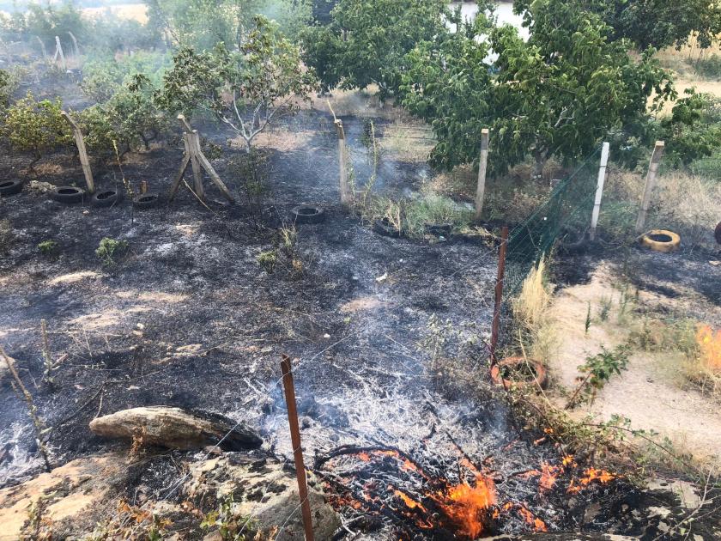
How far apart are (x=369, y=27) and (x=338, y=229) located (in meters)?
8.78

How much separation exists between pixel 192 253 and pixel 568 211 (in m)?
6.95

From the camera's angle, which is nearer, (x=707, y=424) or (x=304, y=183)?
(x=707, y=424)

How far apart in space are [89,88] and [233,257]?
14.0 m

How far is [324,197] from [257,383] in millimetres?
6277

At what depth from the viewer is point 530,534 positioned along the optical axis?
3914 mm

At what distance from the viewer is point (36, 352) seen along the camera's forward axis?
6.28 meters

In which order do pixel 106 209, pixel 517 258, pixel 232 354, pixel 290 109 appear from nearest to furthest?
pixel 232 354
pixel 517 258
pixel 106 209
pixel 290 109

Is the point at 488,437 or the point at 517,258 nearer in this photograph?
the point at 488,437

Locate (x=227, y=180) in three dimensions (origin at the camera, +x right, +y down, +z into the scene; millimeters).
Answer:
(-3183, -2153, 11906)

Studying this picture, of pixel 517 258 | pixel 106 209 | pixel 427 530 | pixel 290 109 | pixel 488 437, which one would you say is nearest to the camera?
pixel 427 530

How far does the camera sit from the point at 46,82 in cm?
2172

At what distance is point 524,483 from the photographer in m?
4.49

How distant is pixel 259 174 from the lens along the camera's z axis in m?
12.2

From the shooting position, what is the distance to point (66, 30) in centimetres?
2656

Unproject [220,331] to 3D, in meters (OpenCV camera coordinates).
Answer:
(-1.91, 0.84, 6.77)

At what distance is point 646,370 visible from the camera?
6.05 meters

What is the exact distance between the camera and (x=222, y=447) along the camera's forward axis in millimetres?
4816

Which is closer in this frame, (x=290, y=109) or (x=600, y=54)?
(x=600, y=54)

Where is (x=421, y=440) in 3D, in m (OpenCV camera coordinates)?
(0.61, 1.70, 4.95)

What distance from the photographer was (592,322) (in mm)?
6977

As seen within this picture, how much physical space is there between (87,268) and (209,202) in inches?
120

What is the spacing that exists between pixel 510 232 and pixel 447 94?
11.1 feet
